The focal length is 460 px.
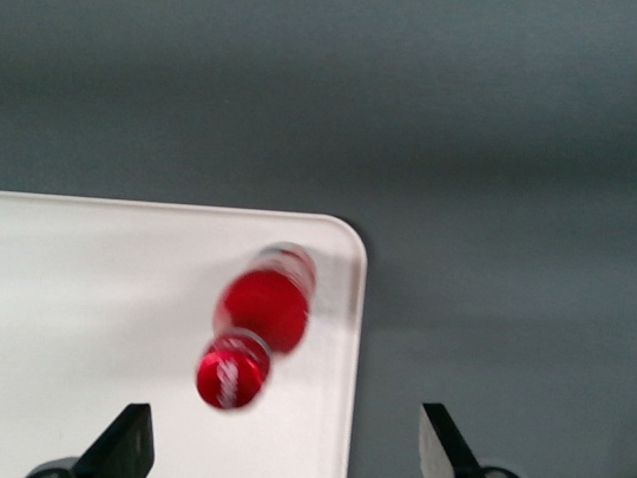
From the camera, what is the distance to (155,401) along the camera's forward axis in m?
0.364

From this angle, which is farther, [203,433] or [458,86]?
[203,433]

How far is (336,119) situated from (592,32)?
0.619ft

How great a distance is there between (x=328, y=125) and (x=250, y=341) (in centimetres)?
19.6

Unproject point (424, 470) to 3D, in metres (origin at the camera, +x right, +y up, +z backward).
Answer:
(0.030, -0.066, -0.128)

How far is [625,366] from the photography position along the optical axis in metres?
0.359

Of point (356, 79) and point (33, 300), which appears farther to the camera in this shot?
point (33, 300)

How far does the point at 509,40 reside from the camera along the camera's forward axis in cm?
32.7

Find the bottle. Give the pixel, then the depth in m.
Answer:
(257, 320), 0.217 m

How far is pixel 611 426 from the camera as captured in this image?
14.39 inches

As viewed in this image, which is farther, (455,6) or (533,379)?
(533,379)

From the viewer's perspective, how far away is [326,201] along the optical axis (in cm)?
34.3

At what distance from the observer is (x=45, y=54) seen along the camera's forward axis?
1.082 feet

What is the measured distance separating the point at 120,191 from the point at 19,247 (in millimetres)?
95

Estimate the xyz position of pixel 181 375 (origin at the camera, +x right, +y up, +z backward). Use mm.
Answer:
(-111, -111, -361)

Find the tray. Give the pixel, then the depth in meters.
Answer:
(69, 327), 0.357 meters

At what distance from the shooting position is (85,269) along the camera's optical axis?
351 millimetres

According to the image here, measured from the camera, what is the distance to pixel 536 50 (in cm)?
32.8

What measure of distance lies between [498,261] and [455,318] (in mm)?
54
